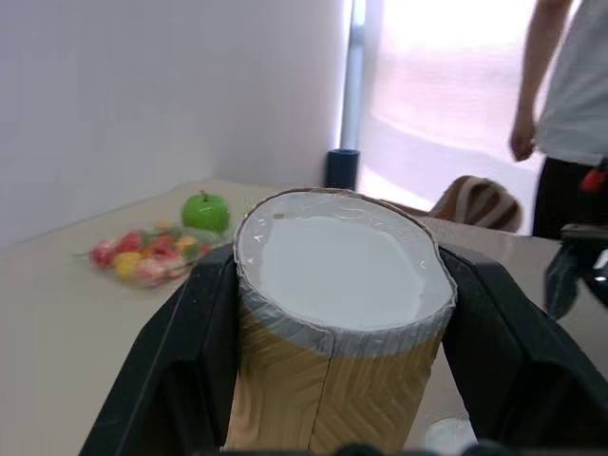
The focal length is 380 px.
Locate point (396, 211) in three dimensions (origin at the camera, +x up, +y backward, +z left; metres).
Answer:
(0.005, -0.110, -0.027)

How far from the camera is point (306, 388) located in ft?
0.246

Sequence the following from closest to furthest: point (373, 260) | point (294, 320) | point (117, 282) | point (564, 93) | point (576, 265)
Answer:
1. point (294, 320)
2. point (373, 260)
3. point (576, 265)
4. point (117, 282)
5. point (564, 93)

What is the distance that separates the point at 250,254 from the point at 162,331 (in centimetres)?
2.7

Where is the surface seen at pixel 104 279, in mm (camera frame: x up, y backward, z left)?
(-63, -465, 249)

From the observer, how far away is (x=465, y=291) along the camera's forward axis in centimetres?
8.0

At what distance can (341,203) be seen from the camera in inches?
4.31

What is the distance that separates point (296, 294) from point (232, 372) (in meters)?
0.022

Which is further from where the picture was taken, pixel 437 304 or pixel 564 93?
pixel 564 93

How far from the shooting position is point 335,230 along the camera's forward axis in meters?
0.102

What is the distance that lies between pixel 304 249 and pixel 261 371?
0.098ft

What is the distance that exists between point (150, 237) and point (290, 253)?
468mm

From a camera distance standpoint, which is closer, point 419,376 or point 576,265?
point 419,376

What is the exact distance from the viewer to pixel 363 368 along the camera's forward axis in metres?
0.073

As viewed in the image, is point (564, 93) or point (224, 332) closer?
point (224, 332)

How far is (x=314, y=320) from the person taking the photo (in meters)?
0.070

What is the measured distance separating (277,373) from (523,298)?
5.0cm

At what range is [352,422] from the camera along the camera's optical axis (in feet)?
0.260

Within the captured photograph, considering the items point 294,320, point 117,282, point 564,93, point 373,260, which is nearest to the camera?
point 294,320

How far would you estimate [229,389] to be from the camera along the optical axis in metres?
0.074

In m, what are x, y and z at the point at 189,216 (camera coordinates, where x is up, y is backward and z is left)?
(0.020, -0.564, 0.172)

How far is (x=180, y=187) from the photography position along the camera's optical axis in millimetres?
846

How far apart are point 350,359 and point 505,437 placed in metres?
0.031
